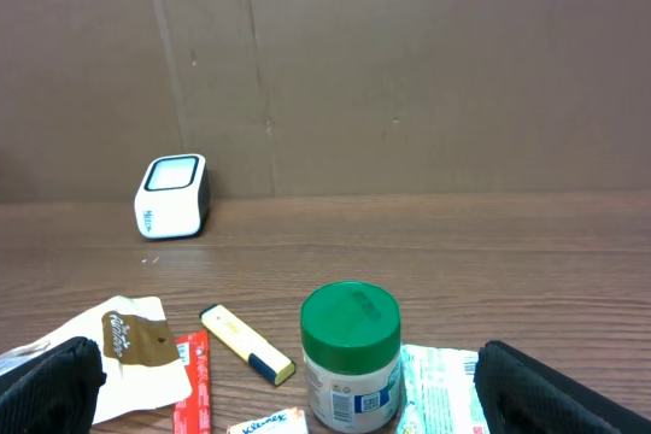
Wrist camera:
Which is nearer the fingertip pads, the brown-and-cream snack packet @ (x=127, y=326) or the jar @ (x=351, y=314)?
the jar
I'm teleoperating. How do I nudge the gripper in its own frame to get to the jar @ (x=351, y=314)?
right 3.8 cm, down 9.1 cm, forward 13.1 cm
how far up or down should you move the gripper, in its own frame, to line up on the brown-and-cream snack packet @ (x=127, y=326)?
down 16.7 cm
